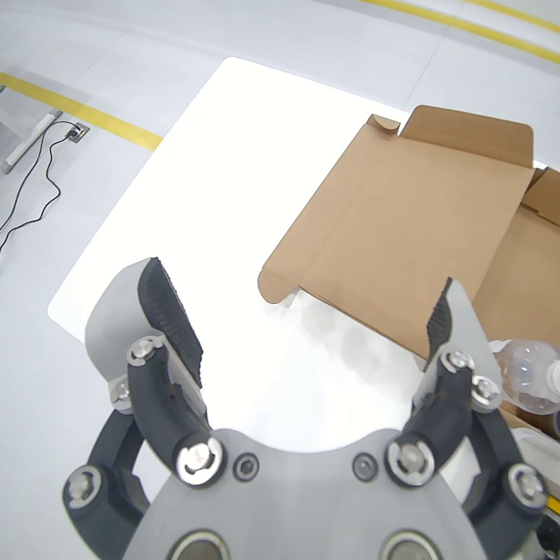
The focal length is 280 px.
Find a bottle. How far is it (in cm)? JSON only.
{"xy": [541, 380], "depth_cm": 22.3}
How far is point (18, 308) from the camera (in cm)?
127.8
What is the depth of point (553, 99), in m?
1.43
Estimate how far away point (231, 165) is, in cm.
48.9
